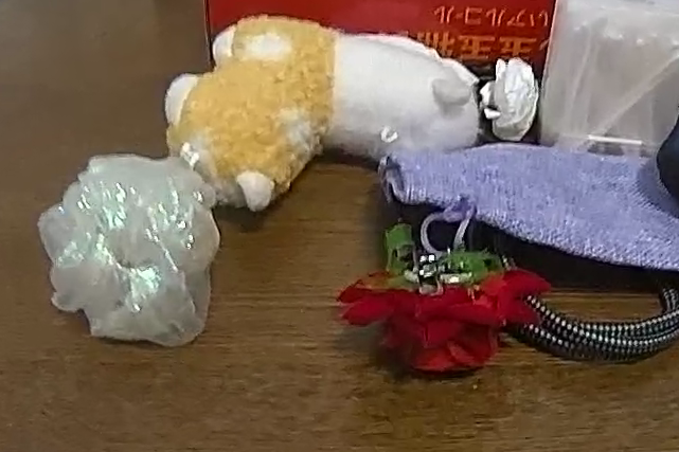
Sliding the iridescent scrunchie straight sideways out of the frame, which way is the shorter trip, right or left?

left

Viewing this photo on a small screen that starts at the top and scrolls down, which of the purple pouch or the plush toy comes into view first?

the plush toy

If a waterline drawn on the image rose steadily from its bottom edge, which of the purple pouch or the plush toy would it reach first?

the purple pouch

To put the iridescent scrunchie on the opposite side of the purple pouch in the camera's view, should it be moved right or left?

right

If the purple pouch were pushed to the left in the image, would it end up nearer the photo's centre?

yes

